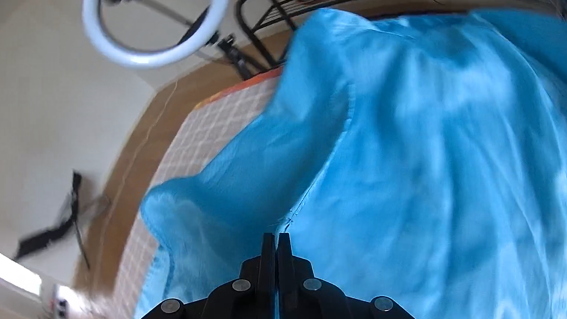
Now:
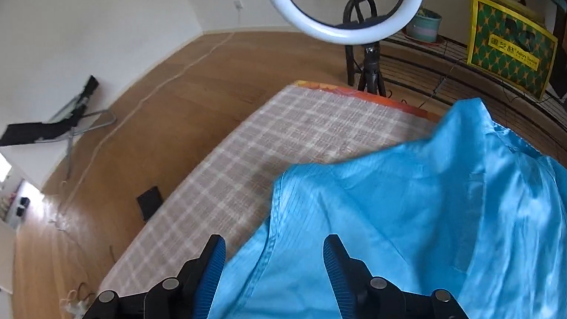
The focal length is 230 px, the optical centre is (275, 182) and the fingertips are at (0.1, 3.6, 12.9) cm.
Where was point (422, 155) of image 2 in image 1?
[279, 113]
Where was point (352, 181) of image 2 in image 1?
[212, 183]
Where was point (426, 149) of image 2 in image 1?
[278, 104]
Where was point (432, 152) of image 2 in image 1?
[286, 103]
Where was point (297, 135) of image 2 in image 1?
[185, 158]
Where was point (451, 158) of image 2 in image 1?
[310, 94]
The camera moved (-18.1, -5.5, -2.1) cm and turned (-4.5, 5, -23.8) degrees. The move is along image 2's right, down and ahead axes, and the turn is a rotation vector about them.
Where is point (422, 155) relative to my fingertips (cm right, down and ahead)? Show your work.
Match in image 1: (279, 113)
Lens distortion: too large to triangulate
Depth ≈ 26.7 cm
Right of the camera ≈ 20.2 cm
Down from the camera ≈ -3.7 cm
From the fingertips = (right, down, depth) - fingertips = (20.2, -3.7, 26.7) - (0.1, 3.6, 12.9) = (20.1, -7.3, 13.8) cm
Would the fingertips close on that exact spot? no
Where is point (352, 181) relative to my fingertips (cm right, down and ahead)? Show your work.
Match in image 1: (212, 183)
Lens distortion: small
With the camera's turn undone = (212, 183) rotated by (4.5, -5, 23.8) degrees = (199, 135)
Disparity in x = 199 - 352 = -153 px
Pixels from centre = 199 - 275 = -76 px
Depth = (focal length * move right - pixels from centre * move ahead) / disparity = (230 * (-18.1) - (-76) * (-2.1)) / (-153) = (-4163 - 159.6) / (-153) = -4322.6 / (-153) = 28.3 cm
Right of the camera ≈ 9.9 cm
Down from the camera ≈ -0.1 cm
From the fingertips = (right, down, depth) - fingertips = (9.9, -0.1, 28.3) - (0.1, 3.6, 12.9) = (9.8, -3.7, 15.4) cm
Would the fingertips close on that exact spot? no
